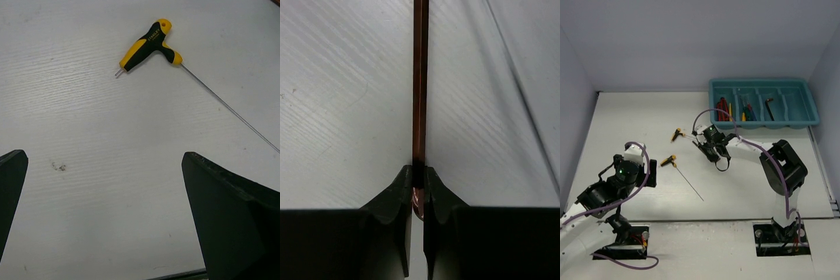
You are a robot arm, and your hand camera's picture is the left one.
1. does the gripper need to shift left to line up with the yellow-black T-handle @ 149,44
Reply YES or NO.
NO
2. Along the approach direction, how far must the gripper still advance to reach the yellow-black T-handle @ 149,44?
18.4 cm in the pointing direction.
